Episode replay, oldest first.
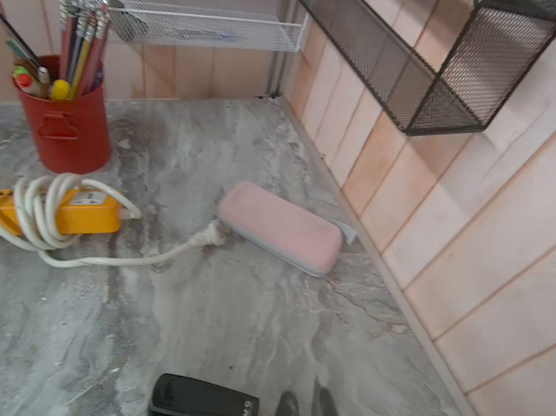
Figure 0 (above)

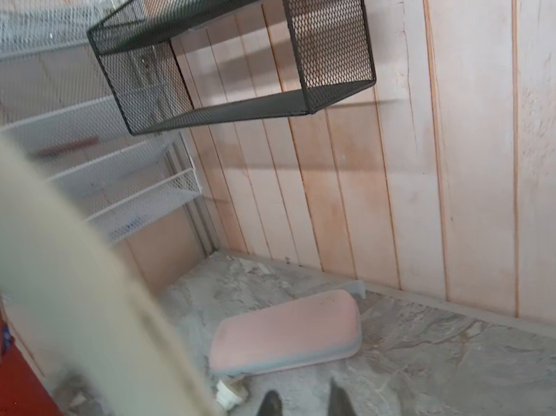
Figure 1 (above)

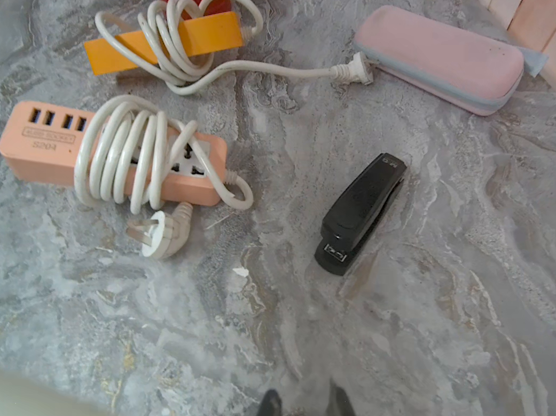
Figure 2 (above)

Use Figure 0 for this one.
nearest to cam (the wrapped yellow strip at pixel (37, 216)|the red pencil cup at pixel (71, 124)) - The wrapped yellow strip
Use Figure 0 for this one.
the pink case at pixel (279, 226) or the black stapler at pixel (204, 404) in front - The black stapler
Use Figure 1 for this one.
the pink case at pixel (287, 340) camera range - 0.39 meters
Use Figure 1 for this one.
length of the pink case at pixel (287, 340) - 0.17 meters
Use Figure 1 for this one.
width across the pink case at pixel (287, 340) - 0.07 meters
